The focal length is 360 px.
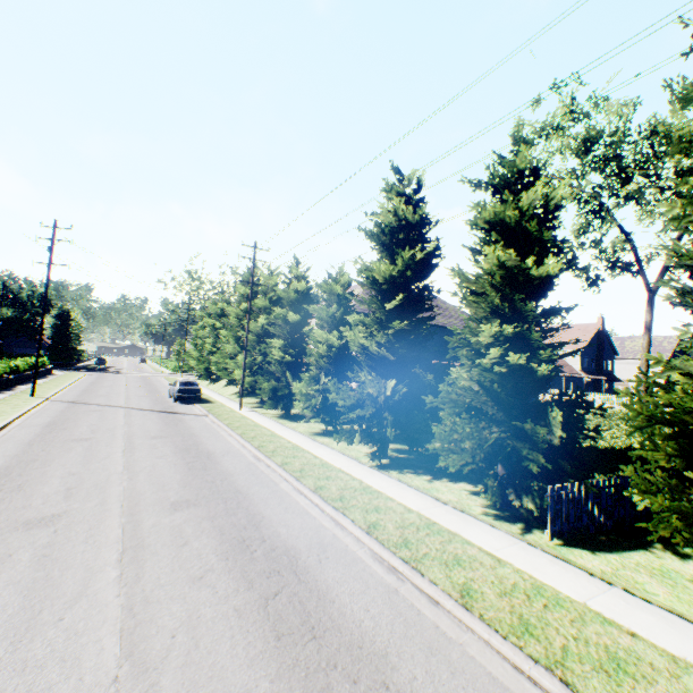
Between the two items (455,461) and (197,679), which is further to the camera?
(455,461)

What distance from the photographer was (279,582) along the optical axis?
615 centimetres

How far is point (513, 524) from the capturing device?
9.24 m

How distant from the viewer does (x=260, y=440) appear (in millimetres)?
16207

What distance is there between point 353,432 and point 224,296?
3196 centimetres

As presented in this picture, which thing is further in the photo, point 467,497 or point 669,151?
point 669,151

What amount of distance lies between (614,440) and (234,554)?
55.1ft

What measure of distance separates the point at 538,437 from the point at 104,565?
31.8 ft

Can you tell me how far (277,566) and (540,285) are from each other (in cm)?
908

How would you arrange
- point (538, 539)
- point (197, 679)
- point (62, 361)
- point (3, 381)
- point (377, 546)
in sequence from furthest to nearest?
point (62, 361), point (3, 381), point (538, 539), point (377, 546), point (197, 679)

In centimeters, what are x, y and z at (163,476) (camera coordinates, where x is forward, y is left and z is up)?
(1090, 542, -387)

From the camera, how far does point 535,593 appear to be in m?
6.17

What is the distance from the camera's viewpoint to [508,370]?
9.39m

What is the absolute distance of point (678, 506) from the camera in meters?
6.27

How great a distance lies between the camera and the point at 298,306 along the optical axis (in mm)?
24037

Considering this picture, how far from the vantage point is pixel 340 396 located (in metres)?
14.5

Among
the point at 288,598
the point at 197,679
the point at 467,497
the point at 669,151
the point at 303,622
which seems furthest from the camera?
the point at 669,151

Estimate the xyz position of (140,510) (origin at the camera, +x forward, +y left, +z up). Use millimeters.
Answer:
(8474, 4757, -3786)

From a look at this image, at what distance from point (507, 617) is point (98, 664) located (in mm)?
5470

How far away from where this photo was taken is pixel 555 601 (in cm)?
598

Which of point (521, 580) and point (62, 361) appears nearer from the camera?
point (521, 580)

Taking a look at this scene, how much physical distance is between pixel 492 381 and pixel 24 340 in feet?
262

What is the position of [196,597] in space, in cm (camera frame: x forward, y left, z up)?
(562, 228, -382)
